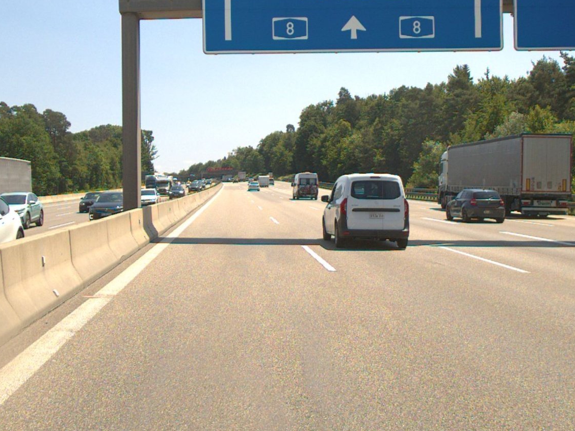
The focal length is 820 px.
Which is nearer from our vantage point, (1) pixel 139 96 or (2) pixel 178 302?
(2) pixel 178 302

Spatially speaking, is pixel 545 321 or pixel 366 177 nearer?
pixel 545 321

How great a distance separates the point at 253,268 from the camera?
48.7 feet

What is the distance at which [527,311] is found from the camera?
10.3 meters

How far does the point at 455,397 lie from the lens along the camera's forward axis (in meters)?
6.06

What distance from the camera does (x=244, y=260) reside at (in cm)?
1650

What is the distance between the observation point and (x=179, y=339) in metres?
8.09

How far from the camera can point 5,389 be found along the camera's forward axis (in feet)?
19.6

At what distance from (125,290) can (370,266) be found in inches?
218

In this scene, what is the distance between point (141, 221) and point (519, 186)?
25719 mm

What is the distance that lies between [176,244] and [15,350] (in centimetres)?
1256

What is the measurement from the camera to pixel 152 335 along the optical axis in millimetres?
8359

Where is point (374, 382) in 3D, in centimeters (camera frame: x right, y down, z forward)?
(67, 124, 649)

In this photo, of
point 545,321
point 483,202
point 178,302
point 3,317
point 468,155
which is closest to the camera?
point 3,317

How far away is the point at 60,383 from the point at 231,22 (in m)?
19.2

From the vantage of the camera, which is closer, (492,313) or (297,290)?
(492,313)

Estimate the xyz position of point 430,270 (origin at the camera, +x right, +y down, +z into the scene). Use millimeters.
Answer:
(2584, 935, 15016)

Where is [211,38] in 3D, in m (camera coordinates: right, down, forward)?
(-2.25, -5.02, 24.24)

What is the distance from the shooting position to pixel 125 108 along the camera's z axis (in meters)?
24.4

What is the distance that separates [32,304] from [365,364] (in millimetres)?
3910

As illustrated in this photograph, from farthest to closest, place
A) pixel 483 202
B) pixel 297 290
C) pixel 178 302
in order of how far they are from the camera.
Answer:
1. pixel 483 202
2. pixel 297 290
3. pixel 178 302

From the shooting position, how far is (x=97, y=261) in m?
13.5

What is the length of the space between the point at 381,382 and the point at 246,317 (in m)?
3.27
